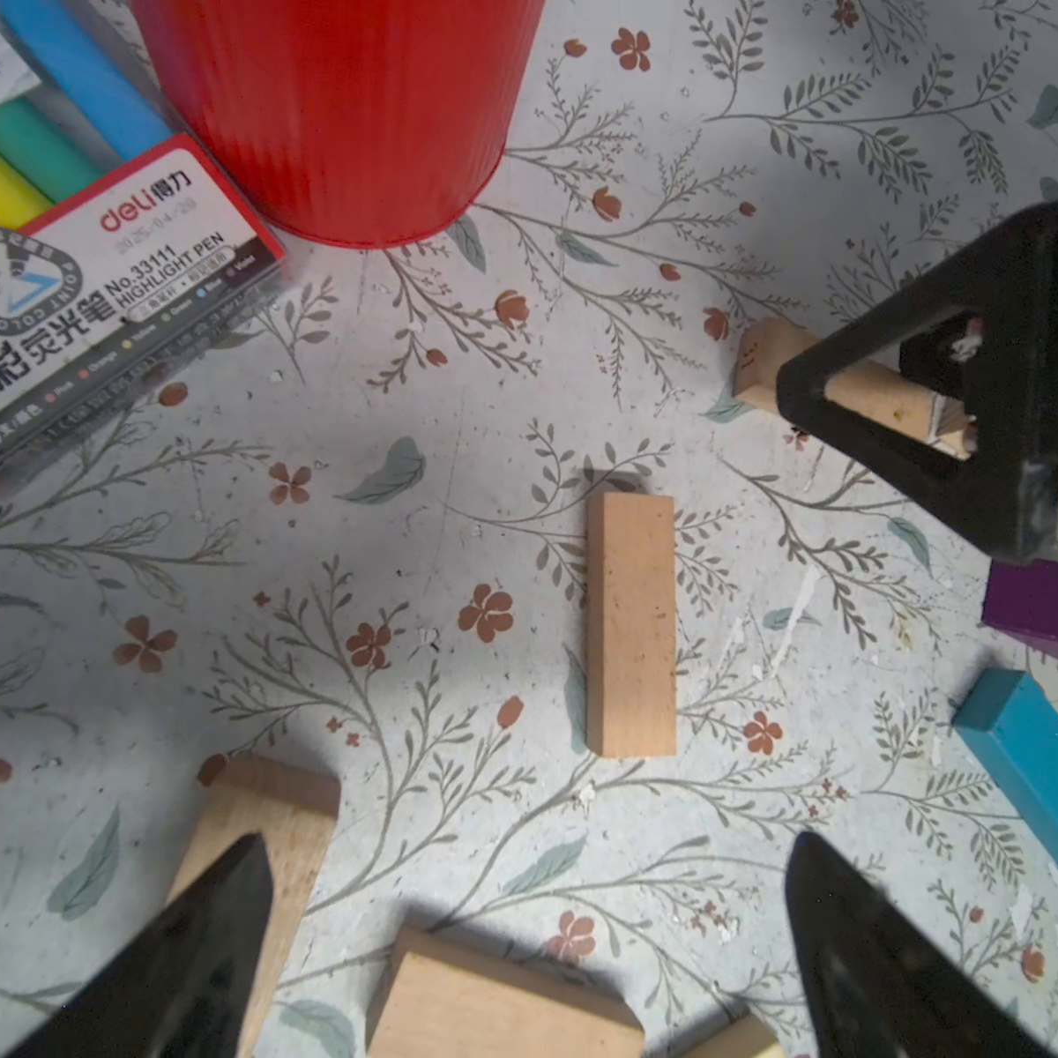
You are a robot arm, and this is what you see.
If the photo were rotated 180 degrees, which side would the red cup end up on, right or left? right
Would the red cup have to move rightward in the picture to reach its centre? yes
